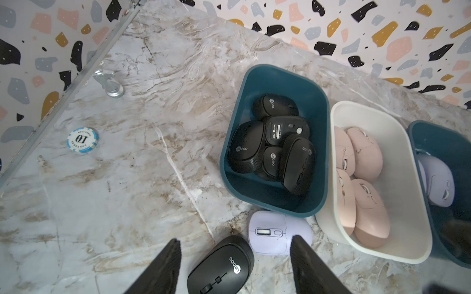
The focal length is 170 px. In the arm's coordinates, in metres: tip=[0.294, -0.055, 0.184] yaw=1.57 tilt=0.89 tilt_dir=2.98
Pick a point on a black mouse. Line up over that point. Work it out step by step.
Black mouse: pixel (272, 104)
Spot straight below the gripper: (210, 235)
Error right in the picture ≈ 0.107 m
Error up in the picture ≈ 0.216 m
Picture right, in the arm's axes = (cos(yaw), sin(yaw)) = (cos(1.57), sin(1.57)) = (0.001, 1.000)
Picture up, in the arm's axes = (-sin(yaw), cos(yaw)) = (-1.000, 0.001)
Move = error right × picture right + error up × picture up = 0.107 × (0.001, 1.000) + 0.216 × (-1.000, 0.001) = (-0.216, 0.107) m
Target = tip + move = (0.294, -0.055) + (-0.216, 0.107) = (0.078, 0.052) m
Distance to move = √((-0.216)² + 0.107²) = 0.241 m
Lined up already (within 0.02 m)? 0.241 ≥ 0.02, so no
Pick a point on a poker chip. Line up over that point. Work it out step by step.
Poker chip: pixel (82, 140)
Spot straight below the gripper: (210, 235)
Error right in the picture ≈ -0.211 m
Error up in the picture ≈ 0.132 m
Picture right, in the arm's axes = (cos(yaw), sin(yaw)) = (cos(1.57), sin(1.57)) = (0.001, 1.000)
Picture up, in the arm's axes = (-sin(yaw), cos(yaw)) = (-1.000, 0.001)
Move = error right × picture right + error up × picture up = -0.211 × (0.001, 1.000) + 0.132 × (-1.000, 0.001) = (-0.132, -0.211) m
Target = tip + move = (0.294, -0.055) + (-0.132, -0.211) = (0.162, -0.266) m
Distance to move = √((-0.132)² + (-0.211)²) = 0.249 m
Lined up already (within 0.02 m)? 0.249 ≥ 0.02, so no
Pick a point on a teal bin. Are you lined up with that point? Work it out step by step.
Teal bin: pixel (265, 79)
Spot straight below the gripper: (210, 235)
Error right in the picture ≈ 0.093 m
Error up in the picture ≈ 0.263 m
Picture right, in the arm's axes = (cos(yaw), sin(yaw)) = (cos(1.57), sin(1.57)) = (0.001, 1.000)
Picture up, in the arm's axes = (-sin(yaw), cos(yaw)) = (-1.000, 0.001)
Move = error right × picture right + error up × picture up = 0.093 × (0.001, 1.000) + 0.263 × (-1.000, 0.001) = (-0.263, 0.093) m
Target = tip + move = (0.294, -0.055) + (-0.263, 0.093) = (0.031, 0.038) m
Distance to move = √((-0.263)² + 0.093²) = 0.279 m
Lined up (within 0.02 m)? 0.279 ≥ 0.02, so no
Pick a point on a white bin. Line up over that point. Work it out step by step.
White bin: pixel (408, 245)
Spot straight below the gripper: (210, 235)
Error right in the picture ≈ 0.308 m
Error up in the picture ≈ -0.016 m
Picture right, in the arm's axes = (cos(yaw), sin(yaw)) = (cos(1.57), sin(1.57)) = (0.001, 1.000)
Picture up, in the arm's axes = (-sin(yaw), cos(yaw)) = (-1.000, 0.001)
Move = error right × picture right + error up × picture up = 0.308 × (0.001, 1.000) + (-0.016) × (-1.000, 0.001) = (0.016, 0.308) m
Target = tip + move = (0.294, -0.055) + (0.016, 0.308) = (0.310, 0.253) m
Distance to move = √(0.016² + 0.308²) = 0.308 m
Lined up already (within 0.02 m)? 0.308 ≥ 0.02, so no
